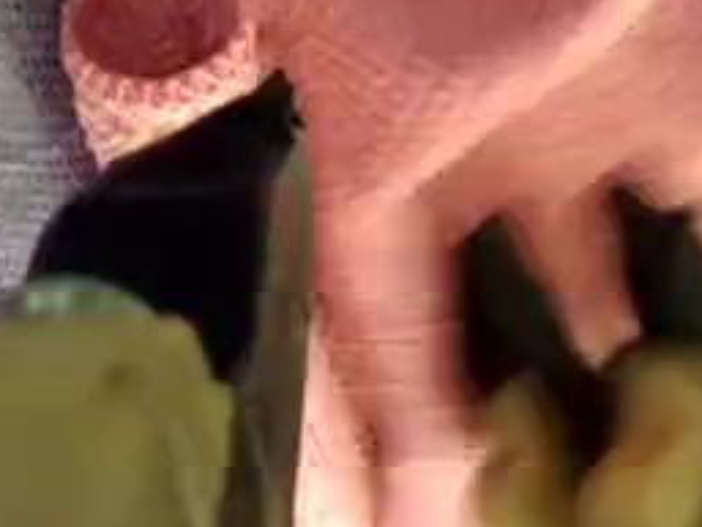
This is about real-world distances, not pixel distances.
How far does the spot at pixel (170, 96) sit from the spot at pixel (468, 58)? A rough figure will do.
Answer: 3 centimetres
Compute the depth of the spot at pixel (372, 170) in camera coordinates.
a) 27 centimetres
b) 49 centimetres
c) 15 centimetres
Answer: c
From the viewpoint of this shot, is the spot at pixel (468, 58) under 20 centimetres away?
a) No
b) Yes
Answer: b
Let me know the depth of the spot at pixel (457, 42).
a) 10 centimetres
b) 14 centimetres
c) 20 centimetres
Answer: b
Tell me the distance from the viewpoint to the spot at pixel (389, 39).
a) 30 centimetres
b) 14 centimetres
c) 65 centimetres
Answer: b
